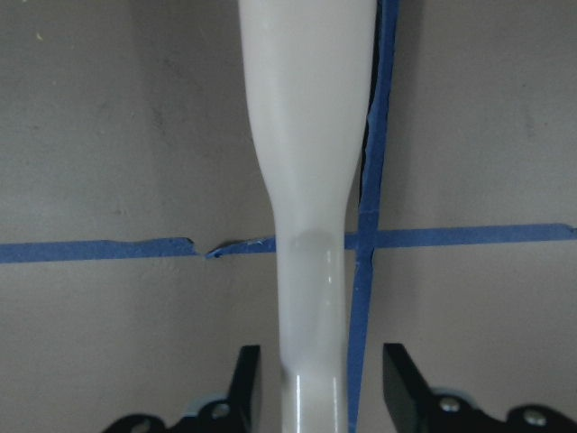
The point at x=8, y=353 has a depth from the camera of 0.214 m.
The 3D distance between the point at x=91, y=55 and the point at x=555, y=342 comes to 0.283 m.
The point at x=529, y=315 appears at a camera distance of 0.235 m.
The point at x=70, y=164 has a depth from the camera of 0.177 m.
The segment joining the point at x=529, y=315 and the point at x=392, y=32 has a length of 0.174 m.
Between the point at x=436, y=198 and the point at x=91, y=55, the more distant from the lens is the point at x=436, y=198.
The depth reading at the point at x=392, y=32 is 0.165 m.
